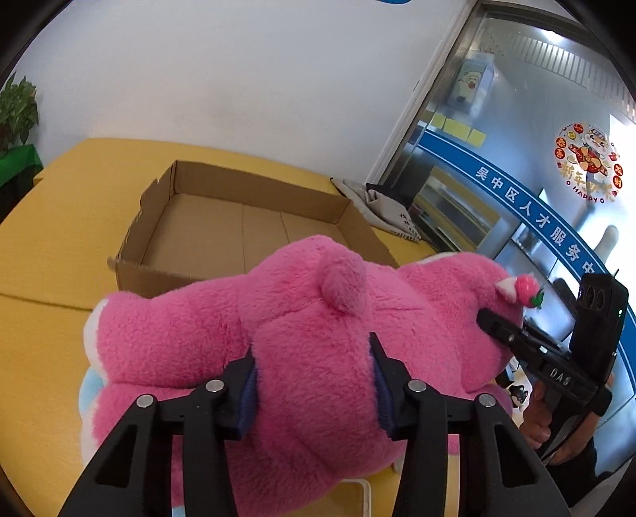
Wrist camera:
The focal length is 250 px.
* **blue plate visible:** No.
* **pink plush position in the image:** 318,330
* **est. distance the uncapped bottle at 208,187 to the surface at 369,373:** Uncapped bottle not visible.
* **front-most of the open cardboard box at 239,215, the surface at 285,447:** The surface at 285,447.
